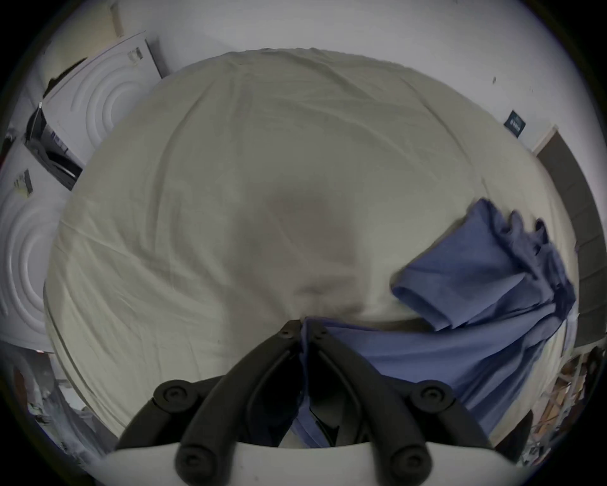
Give the depth of the spot at pixel (408, 109) relative to the camera. ~0.225 m.
i need the depth for the spot at pixel (303, 94) ~0.212 m.
Find the distance between the spot at pixel (165, 223) and the camera. ~0.139 m.
